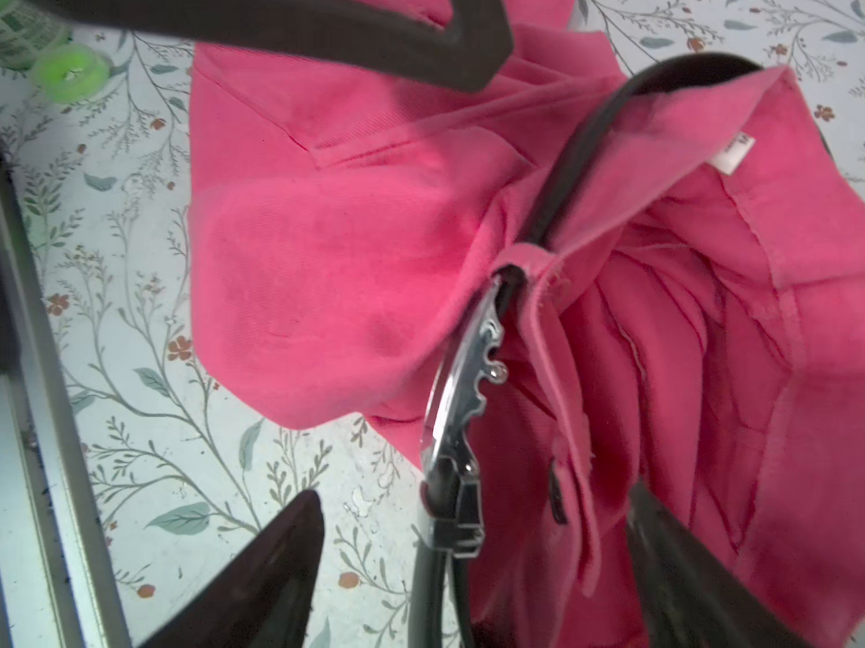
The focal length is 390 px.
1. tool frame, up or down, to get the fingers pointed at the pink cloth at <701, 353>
down
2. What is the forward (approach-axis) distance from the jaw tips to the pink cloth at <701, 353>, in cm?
11.3
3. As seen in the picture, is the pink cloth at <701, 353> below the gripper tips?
no
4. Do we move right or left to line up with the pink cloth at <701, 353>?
right
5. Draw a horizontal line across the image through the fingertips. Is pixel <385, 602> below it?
yes
